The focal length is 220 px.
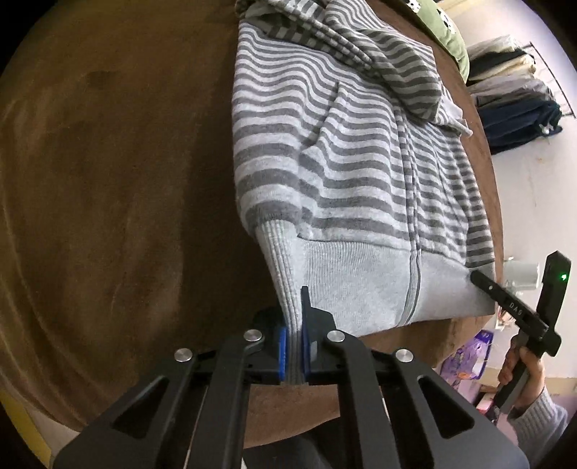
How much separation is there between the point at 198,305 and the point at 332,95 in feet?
0.716

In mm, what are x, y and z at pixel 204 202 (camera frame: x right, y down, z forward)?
(-55, -24, 135)

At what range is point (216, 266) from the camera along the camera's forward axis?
133 millimetres

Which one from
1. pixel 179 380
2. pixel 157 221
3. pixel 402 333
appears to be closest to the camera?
pixel 179 380

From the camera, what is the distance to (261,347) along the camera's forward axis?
0.255ft

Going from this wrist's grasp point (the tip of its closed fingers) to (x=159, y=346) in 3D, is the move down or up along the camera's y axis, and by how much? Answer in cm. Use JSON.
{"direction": "down", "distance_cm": 3.2}

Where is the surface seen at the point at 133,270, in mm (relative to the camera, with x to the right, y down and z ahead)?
(-95, 19, 110)

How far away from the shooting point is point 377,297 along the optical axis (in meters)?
0.165

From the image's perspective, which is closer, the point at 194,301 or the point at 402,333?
the point at 194,301

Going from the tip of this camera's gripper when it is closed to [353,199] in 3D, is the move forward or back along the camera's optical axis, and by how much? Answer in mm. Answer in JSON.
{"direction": "forward", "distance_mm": 31}

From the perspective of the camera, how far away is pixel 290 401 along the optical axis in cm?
14.0

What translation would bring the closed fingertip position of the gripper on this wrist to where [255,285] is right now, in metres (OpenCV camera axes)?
(-0.022, -0.004, 0.010)

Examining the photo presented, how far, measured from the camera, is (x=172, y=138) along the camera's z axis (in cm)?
12.8

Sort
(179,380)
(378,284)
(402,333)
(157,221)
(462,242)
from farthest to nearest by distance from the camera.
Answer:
(462,242), (402,333), (378,284), (157,221), (179,380)

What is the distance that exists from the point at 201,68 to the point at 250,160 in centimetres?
12.0

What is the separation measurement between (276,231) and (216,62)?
17.4cm

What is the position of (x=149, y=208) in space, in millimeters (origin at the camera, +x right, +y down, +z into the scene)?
(-88, -19, 119)

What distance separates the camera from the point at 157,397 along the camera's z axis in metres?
0.049

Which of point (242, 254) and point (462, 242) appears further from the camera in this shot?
point (462, 242)

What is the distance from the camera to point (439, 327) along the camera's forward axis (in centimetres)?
23.5

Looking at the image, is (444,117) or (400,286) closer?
(400,286)

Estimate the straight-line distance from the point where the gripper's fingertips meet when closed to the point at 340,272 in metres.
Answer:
0.042

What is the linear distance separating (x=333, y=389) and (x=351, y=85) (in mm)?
312

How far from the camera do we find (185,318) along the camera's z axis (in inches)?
4.72

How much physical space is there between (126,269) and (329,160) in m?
0.164

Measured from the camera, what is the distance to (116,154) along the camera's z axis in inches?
4.29
